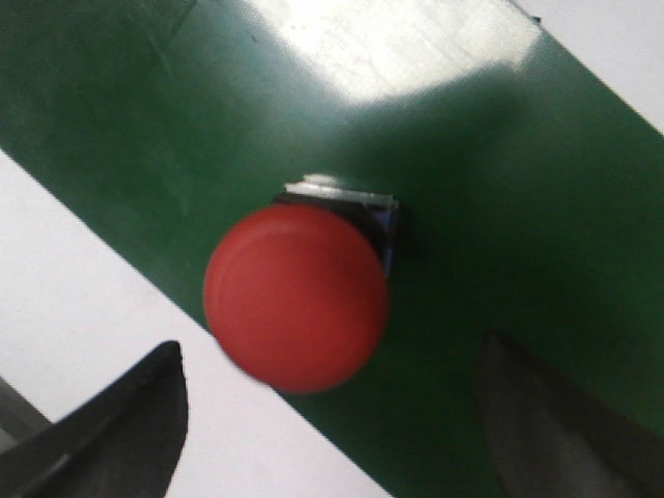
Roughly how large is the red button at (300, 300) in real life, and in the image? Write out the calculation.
Real size ≈ 3.9 cm
Edges: (230, 230), (363, 363)
Size in the image = √((363 - 230)² + (363 - 230)²) = 188 px
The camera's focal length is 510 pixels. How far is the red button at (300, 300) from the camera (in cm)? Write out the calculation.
Distance from the camera = focal length · real size / size in the image = 510 · 3.9 / 188 = 10.6 cm
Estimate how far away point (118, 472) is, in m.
0.081
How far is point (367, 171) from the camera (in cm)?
16.8
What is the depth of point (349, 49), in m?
0.161
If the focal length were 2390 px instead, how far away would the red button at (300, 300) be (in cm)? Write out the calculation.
Distance from the camera = focal length · real size / size in the image = 2390 · 3.9 / 188 = 49.6 cm
